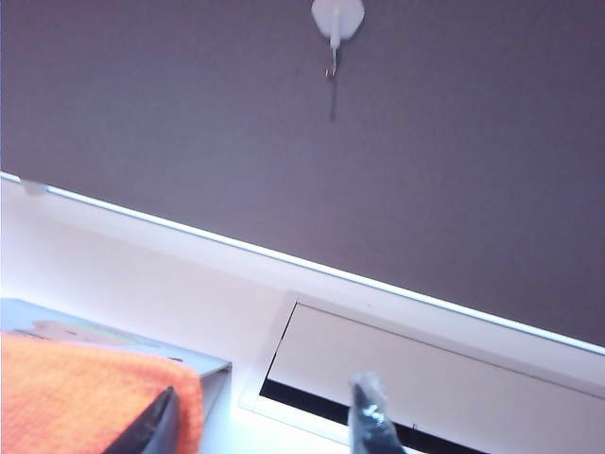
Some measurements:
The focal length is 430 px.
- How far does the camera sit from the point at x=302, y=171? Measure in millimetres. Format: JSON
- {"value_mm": 342}
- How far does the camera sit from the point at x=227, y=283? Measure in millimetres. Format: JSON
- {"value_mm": 412}
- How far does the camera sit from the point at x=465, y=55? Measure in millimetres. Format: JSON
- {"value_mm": 250}
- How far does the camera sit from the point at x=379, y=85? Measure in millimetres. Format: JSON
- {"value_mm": 277}
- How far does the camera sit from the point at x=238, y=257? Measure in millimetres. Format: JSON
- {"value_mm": 437}
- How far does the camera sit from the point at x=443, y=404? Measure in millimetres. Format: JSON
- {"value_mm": 345}
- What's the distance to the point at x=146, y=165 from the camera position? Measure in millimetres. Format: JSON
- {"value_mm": 388}
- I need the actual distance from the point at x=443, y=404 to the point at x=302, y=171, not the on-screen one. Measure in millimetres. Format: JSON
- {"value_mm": 217}
